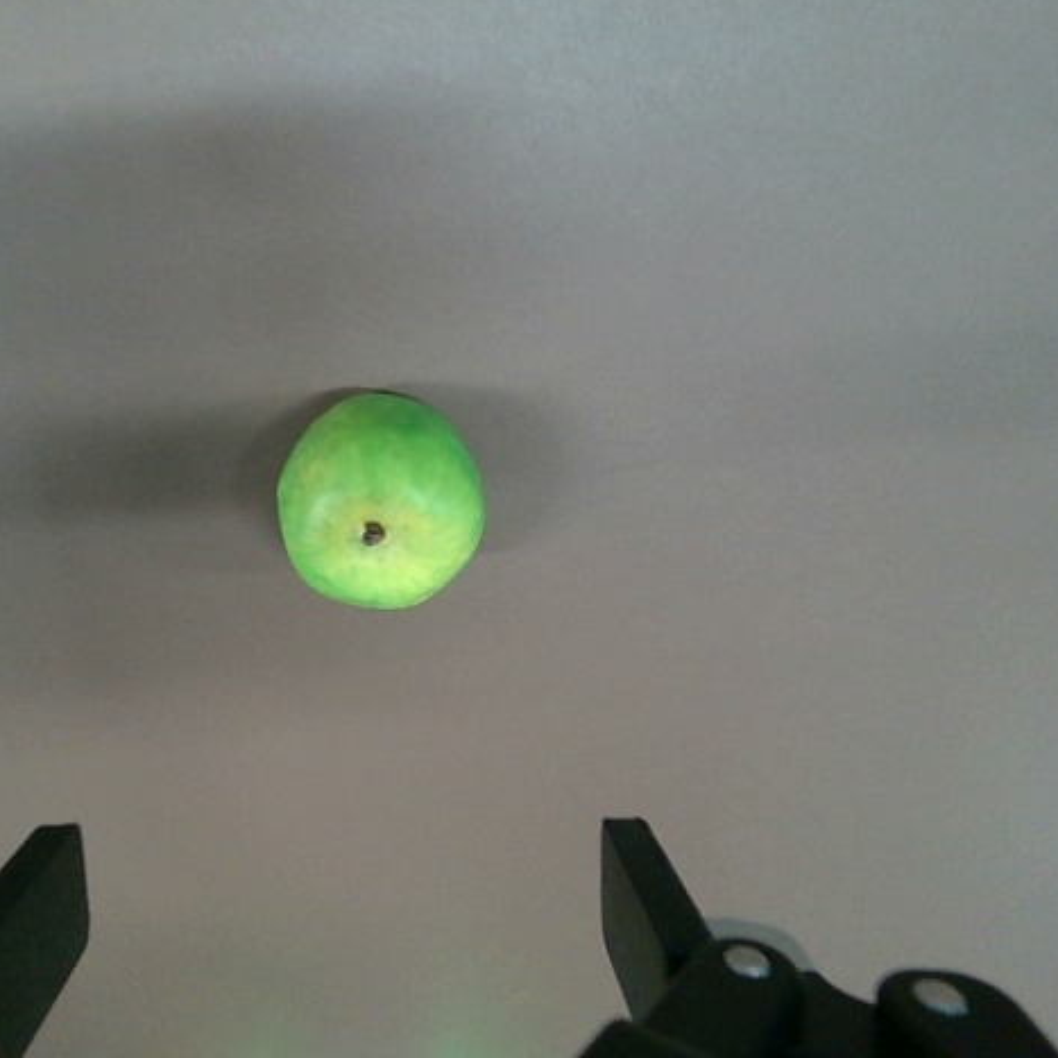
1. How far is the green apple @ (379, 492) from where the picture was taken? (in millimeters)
308 millimeters
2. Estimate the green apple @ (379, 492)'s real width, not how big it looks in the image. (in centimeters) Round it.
8 centimeters
